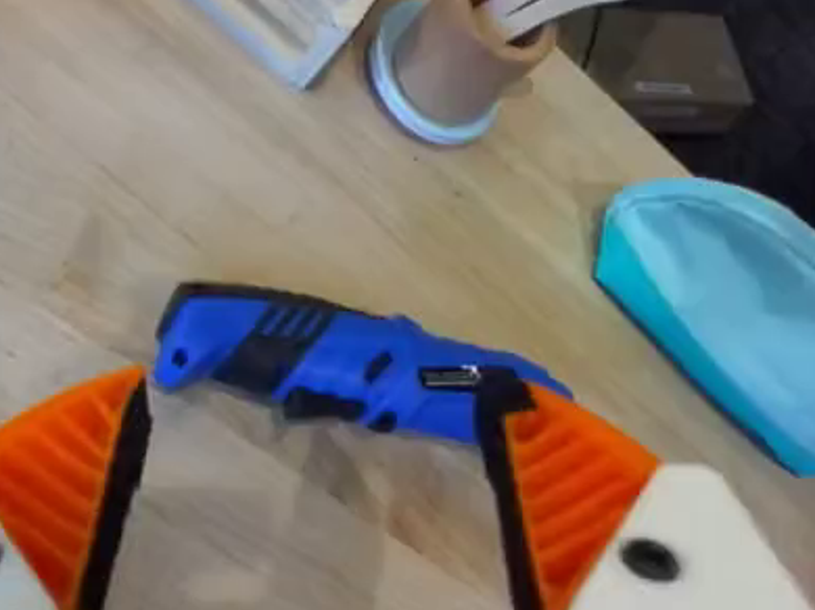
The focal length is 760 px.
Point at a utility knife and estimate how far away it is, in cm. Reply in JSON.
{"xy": [339, 370], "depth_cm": 29.5}
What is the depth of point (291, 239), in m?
0.357
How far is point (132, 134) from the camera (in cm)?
33.3
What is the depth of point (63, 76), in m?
0.325
